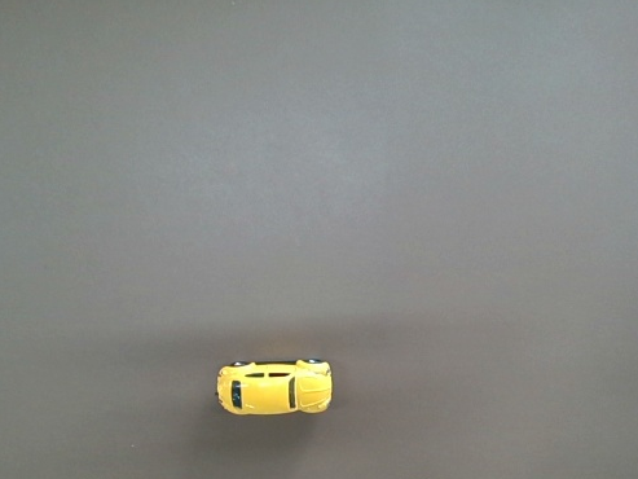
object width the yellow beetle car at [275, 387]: 4.7 cm
